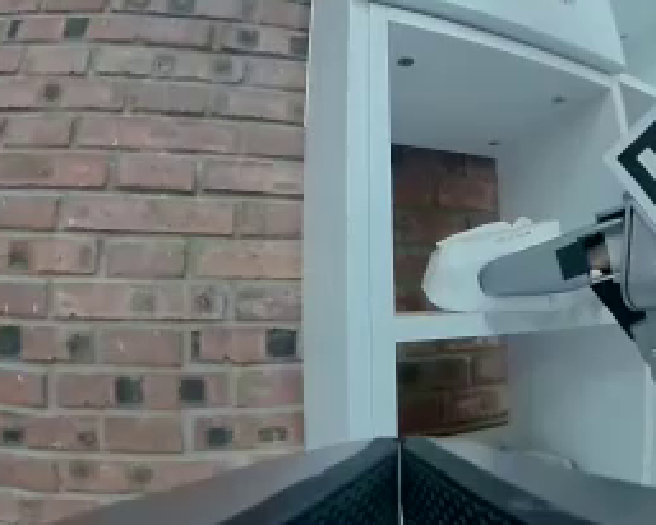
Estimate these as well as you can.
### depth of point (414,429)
~543mm

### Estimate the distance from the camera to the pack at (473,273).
~264mm

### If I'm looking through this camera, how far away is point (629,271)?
~160mm

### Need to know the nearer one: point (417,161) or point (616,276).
point (616,276)

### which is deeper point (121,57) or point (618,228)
point (121,57)

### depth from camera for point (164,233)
~509mm

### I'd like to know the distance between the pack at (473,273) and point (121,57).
~582mm

